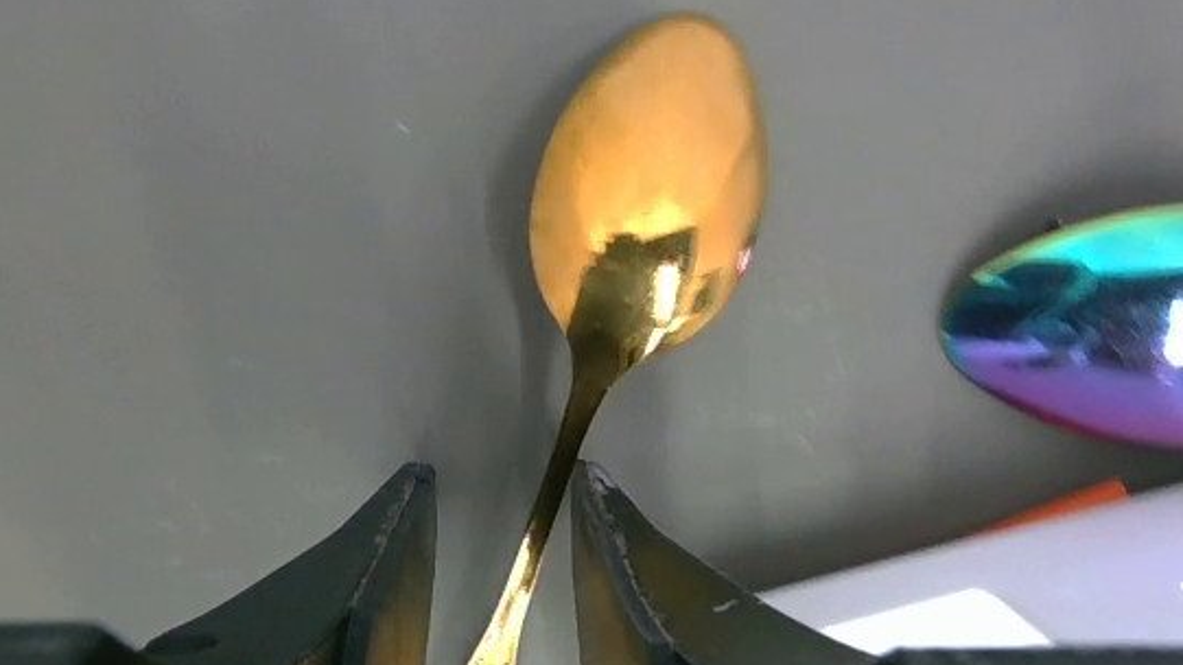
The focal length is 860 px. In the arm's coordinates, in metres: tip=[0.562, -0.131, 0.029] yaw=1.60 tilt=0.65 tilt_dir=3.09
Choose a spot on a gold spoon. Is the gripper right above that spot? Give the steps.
Gold spoon: pixel (650, 180)
Spot straight below the gripper: (499, 483)
Offset right in the picture ~ 0.020 m
Offset up in the picture ~ 0.051 m
Picture right, in the arm's axes = (cos(yaw), sin(yaw)) = (cos(1.60), sin(1.60)) = (-0.029, 1.000)
Picture up, in the arm's axes = (-sin(yaw), cos(yaw)) = (-1.000, -0.029)
Move = offset right * picture right + offset up * picture up = 0.020 * (-0.029, 1.000) + 0.051 * (-1.000, -0.029) = (-0.052, 0.019) m
Goal = tip + move = (0.562, -0.131) + (-0.052, 0.019) = (0.510, -0.112) m
Distance to move = sqrt((-0.052)**2 + 0.019**2) = 0.055 m
Lined up (within 0.02 m)? 0.055 >= 0.02, so no
